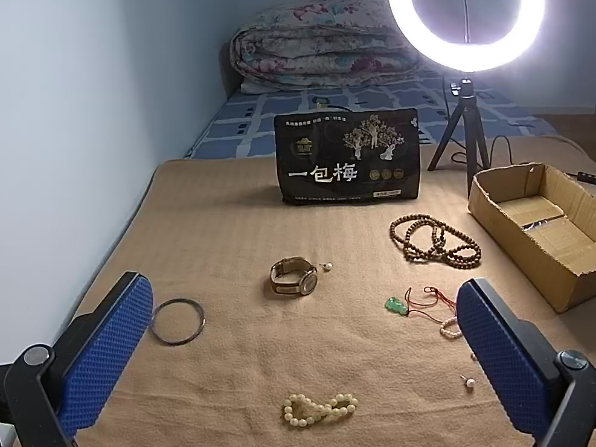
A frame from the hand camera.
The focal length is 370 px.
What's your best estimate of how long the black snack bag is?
236 mm
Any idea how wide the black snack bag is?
149 mm
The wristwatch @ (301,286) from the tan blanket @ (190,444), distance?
230 mm
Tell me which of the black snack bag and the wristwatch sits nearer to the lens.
The wristwatch
